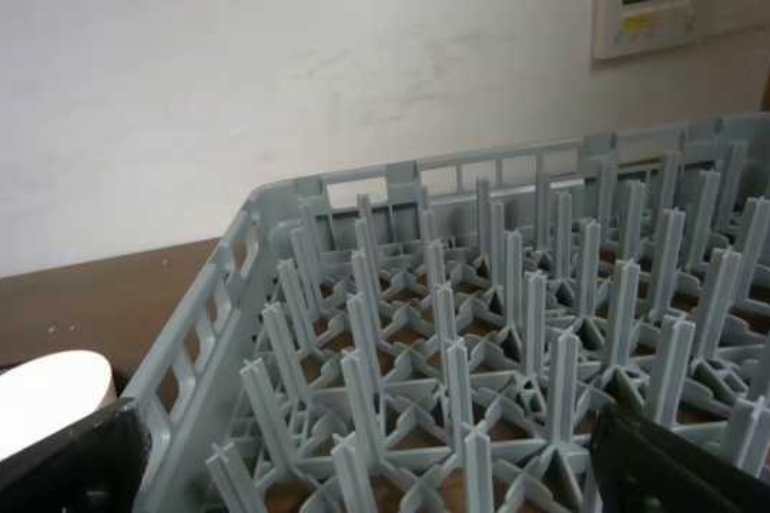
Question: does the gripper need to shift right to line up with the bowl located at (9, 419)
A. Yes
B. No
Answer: B

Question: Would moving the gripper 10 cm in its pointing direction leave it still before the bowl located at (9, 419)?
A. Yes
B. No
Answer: A

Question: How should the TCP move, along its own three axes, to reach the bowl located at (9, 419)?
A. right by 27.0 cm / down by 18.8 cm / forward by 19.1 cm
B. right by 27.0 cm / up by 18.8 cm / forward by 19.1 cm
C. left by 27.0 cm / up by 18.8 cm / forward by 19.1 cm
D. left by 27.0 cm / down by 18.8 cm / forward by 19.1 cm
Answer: D

